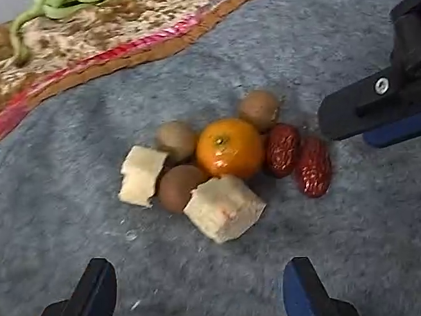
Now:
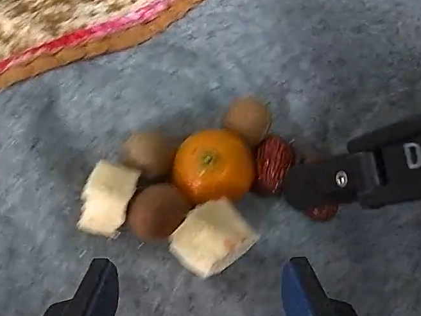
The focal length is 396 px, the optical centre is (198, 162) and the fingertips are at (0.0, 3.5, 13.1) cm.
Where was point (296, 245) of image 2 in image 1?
[304, 216]
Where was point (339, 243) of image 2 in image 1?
[342, 214]
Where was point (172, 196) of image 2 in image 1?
[195, 173]
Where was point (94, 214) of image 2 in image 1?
[130, 188]
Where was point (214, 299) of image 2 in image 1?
[229, 260]
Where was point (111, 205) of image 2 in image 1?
[143, 180]
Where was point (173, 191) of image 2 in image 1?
[196, 169]
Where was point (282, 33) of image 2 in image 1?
[295, 36]
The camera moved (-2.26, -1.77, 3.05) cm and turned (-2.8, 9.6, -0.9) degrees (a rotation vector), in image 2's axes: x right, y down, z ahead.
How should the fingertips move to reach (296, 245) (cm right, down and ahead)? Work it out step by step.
Same point in image 1: (304, 216)
Lens distortion: small
With the camera's turn undone = (304, 216) rotated by (2.8, -9.6, 0.9) degrees = (234, 196)
Parallax in x = 234 - 296 = -62 px
Pixels from centre = 234 - 198 = 36 px
Depth = (focal length * move right - pixels from centre * move ahead) / parallax = (396 * (-2.26) - 36 * 3.05) / (-62) = (-894.96 - 109.8) / (-62) = -1004.76 / (-62) = 16.2 cm
Right of the camera ≈ 4.1 cm
Down from the camera ≈ 3.5 cm
Offset = (right, down, depth) - fingertips = (4.1, 3.5, 16.2) - (0.0, 3.5, 13.1) = (4.1, 0.0, 3.1) cm
Would the fingertips close on that exact spot? no
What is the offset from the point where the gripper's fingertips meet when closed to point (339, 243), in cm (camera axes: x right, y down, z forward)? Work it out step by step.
Same point in image 1: (342, 214)
Lens distortion: large, but it has little effect on this depth
With the camera's turn undone = (342, 214) rotated by (2.8, -9.6, 0.9) degrees = (269, 194)
Parallax in x = 269 - 339 = -70 px
Pixels from centre = 269 - 198 = 71 px
Depth = (focal length * move right - pixels from centre * move ahead) / parallax = (396 * (-2.26) - 71 * 3.05) / (-70) = (-894.96 - 216.55) / (-70) = -1111.51 / (-70) = 15.9 cm
Right of the camera ≈ 6.0 cm
Down from the camera ≈ 3.4 cm
Offset = (right, down, depth) - fingertips = (6.0, 3.4, 15.9) - (0.0, 3.5, 13.1) = (6.0, -0.1, 2.8) cm
Would the fingertips close on that exact spot? no
